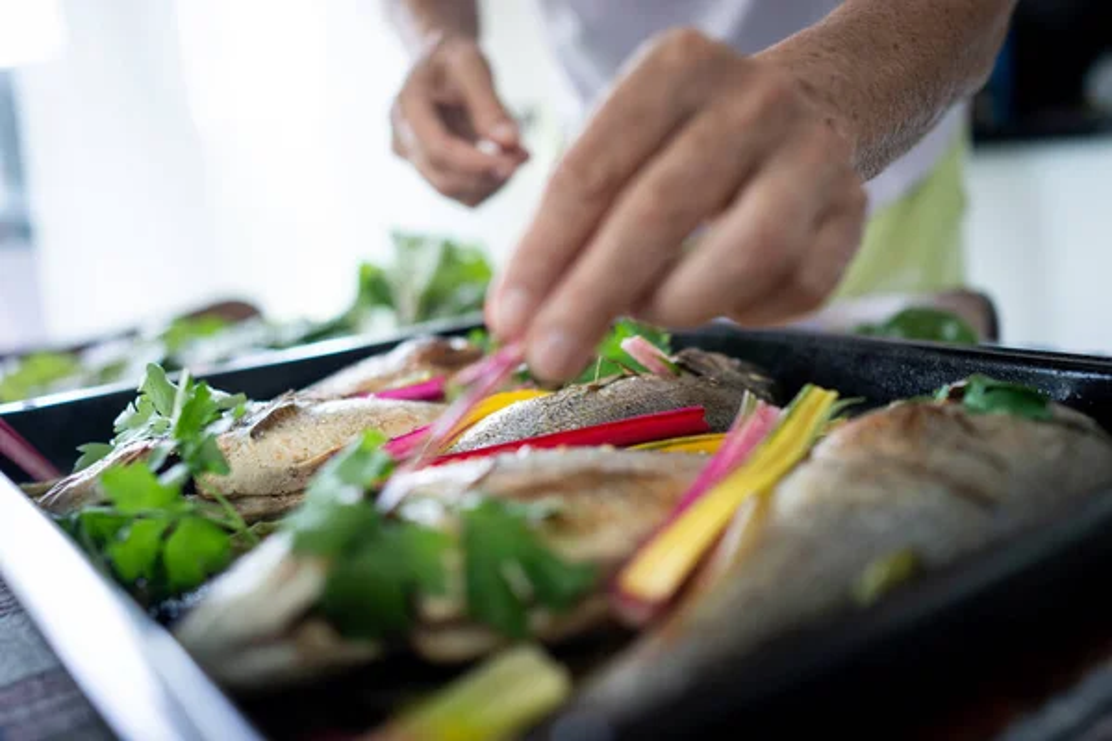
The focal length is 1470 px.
Prompt: Calculate the distance from the whole grilled fish at [575, 530] to the parsley sprig at [423, 554]. I need it in inches. No need to be exact.
Response: 2 inches

Prompt: narrower than 1 inch, the parsley sprig at [423, 554]?
Response: nope

